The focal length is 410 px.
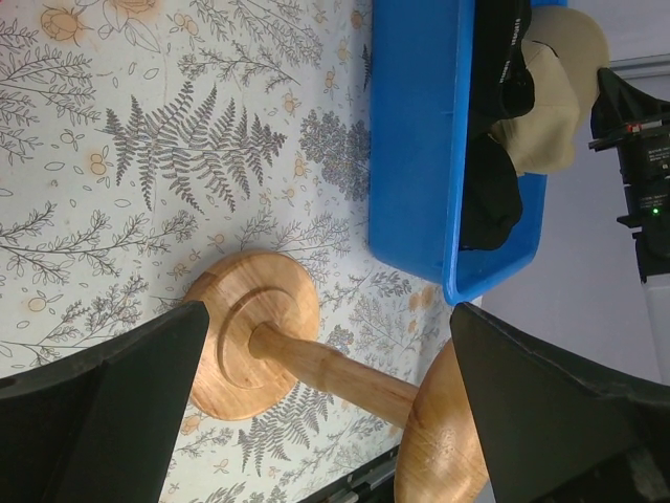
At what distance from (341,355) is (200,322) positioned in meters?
0.17

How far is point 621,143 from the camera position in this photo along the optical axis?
53.2 centimetres

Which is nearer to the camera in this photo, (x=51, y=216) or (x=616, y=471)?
(x=616, y=471)

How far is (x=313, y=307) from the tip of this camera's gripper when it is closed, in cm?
26.6

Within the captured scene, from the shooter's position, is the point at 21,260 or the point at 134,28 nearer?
the point at 21,260

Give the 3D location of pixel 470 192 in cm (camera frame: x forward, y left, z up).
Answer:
(46.2, -15.1, 7.4)

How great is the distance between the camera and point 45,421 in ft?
0.22

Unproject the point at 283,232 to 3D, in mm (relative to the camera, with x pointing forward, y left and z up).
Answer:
(395, 52, 25)

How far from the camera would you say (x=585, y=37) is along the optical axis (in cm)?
51.1

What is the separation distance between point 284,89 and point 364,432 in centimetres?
45.4

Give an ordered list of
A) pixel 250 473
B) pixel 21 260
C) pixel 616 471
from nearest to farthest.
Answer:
1. pixel 616 471
2. pixel 21 260
3. pixel 250 473

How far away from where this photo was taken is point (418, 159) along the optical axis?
0.42 meters

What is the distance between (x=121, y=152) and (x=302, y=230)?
0.604ft

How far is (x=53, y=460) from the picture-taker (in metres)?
0.07

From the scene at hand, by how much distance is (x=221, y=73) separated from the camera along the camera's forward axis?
319 millimetres

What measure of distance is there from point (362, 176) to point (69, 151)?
29.9 centimetres

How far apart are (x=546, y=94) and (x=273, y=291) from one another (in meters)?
0.39

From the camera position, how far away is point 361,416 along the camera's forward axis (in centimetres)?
55.5

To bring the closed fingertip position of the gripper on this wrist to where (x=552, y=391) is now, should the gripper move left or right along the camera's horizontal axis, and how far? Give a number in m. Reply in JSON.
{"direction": "right", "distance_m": 0.048}

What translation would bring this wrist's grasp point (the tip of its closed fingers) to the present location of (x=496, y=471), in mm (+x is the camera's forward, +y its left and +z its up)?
(-39, -48, -40)

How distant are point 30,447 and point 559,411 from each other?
94 millimetres

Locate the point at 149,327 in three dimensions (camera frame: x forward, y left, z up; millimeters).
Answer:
(113, 53, -20)

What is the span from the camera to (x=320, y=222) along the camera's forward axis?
1.421 feet

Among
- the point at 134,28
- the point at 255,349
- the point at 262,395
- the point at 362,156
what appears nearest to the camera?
the point at 134,28

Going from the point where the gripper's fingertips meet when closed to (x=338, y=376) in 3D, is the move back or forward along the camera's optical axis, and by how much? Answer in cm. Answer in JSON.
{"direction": "forward", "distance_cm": 13.9}

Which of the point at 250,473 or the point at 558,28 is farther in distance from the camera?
the point at 558,28

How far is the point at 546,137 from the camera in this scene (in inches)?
19.15
